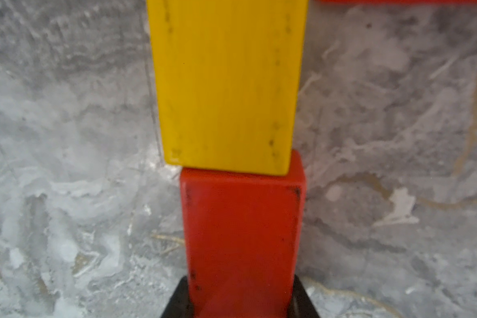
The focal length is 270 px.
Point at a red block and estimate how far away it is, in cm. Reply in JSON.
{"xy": [241, 210], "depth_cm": 6.7}
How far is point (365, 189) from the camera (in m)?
0.08
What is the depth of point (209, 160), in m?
0.06
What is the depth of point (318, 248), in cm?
8.8
